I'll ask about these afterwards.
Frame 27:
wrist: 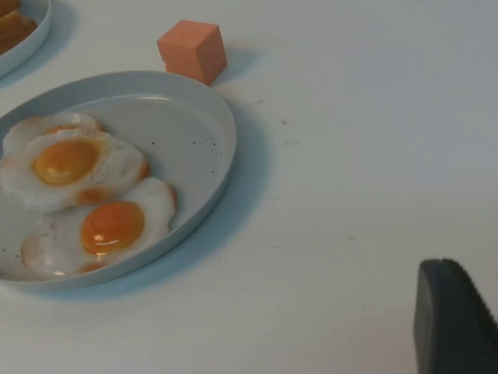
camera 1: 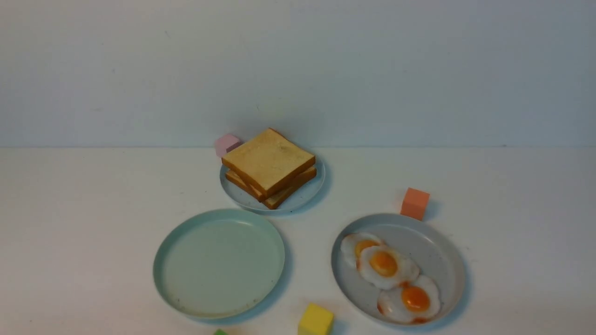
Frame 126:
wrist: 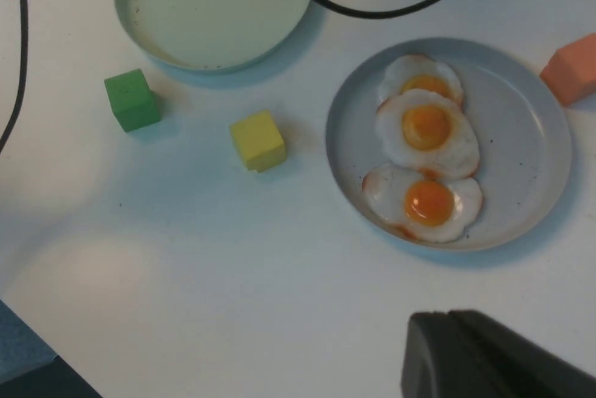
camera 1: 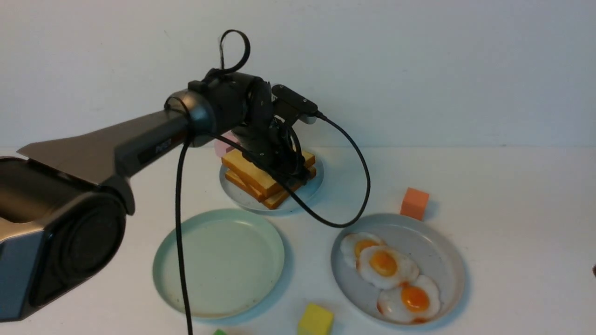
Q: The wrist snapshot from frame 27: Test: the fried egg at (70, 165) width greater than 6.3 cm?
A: Yes
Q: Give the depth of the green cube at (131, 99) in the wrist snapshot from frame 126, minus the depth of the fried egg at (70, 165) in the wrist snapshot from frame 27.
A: 11.8 cm
